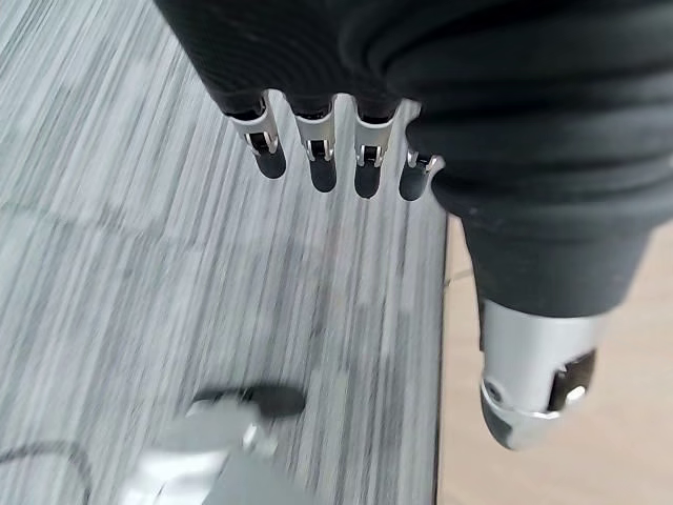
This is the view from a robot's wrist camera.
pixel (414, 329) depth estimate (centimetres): 68.8
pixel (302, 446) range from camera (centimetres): 58.0
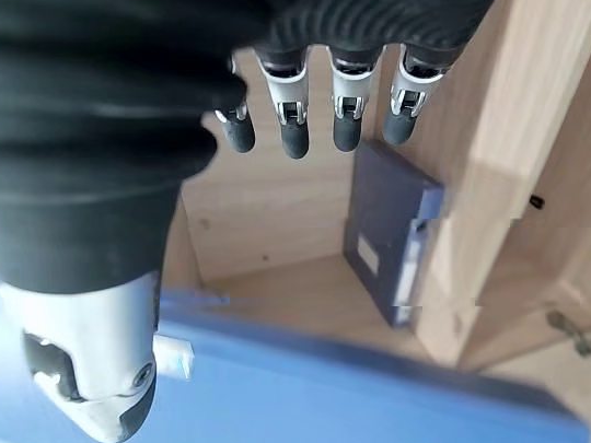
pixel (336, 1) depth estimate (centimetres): 6.6
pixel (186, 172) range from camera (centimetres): 6.1
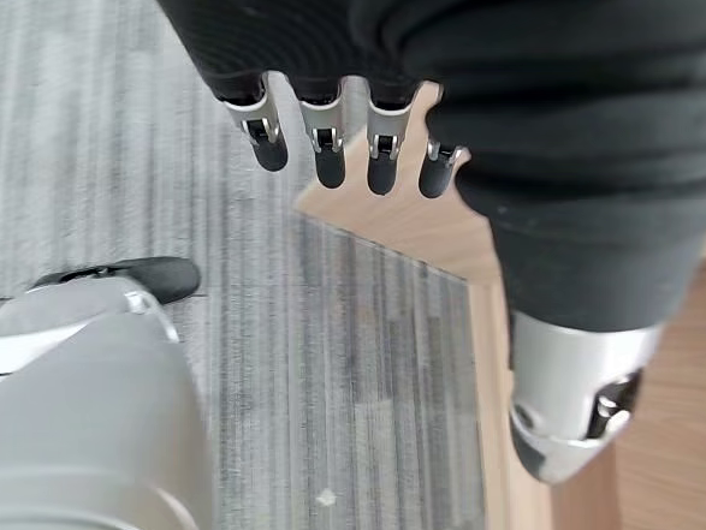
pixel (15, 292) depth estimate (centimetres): 46.3
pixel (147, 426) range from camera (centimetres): 13.0
